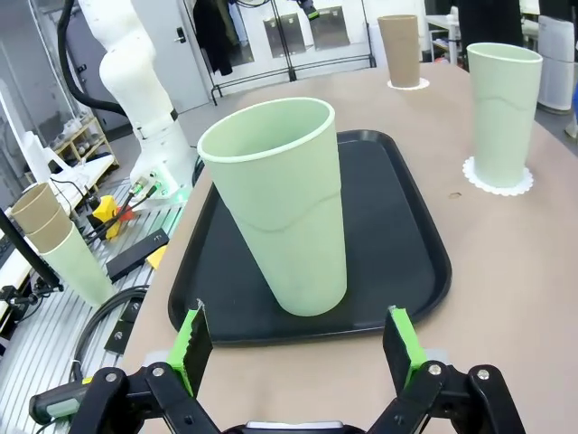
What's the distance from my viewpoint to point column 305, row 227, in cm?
Maybe 20.1 centimetres.

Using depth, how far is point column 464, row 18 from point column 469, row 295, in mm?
Estimated: 2092 millimetres.

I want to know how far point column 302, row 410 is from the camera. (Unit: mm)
Maybe 211 millimetres.

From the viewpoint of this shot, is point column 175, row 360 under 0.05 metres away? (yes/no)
No

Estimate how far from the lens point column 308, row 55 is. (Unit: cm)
Close to 343.1 centimetres.

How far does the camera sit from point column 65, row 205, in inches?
Point column 65, row 205 sits about 31.3 inches away.

